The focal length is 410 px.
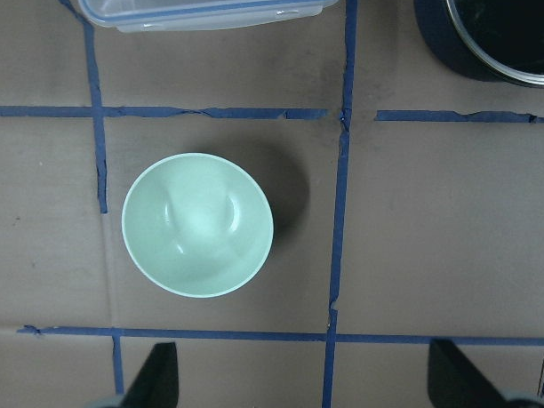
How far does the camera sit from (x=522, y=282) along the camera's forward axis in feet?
1.398

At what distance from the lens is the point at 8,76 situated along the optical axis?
15.16 inches

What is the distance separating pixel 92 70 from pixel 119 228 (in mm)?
156

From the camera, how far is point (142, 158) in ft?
1.326

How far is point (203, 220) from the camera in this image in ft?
1.364

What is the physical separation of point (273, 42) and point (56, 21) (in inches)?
7.81

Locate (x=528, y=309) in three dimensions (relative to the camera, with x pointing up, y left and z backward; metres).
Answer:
(-0.112, -0.272, -0.434)

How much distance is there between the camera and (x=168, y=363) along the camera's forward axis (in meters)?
0.133

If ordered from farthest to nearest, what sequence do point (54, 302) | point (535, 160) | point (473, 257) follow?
point (54, 302), point (473, 257), point (535, 160)

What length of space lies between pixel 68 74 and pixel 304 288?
0.312 meters

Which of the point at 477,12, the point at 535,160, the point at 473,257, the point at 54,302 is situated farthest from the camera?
the point at 54,302

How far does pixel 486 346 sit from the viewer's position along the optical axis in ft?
1.465

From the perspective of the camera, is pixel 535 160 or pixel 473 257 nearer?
pixel 535 160

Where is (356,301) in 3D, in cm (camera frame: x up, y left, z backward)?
(-10.4, -8.9, -43.7)

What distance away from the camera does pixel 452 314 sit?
43.8cm

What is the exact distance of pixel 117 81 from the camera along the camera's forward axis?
384mm

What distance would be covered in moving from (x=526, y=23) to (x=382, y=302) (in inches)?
11.49

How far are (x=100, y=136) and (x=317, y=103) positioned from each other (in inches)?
8.33

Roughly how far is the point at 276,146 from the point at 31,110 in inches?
9.37

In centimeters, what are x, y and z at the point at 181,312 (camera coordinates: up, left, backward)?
(-11.8, 9.8, -44.7)

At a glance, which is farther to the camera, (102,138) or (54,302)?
(54,302)

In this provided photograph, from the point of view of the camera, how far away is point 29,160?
40.6 cm

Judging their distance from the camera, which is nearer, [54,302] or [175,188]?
[175,188]
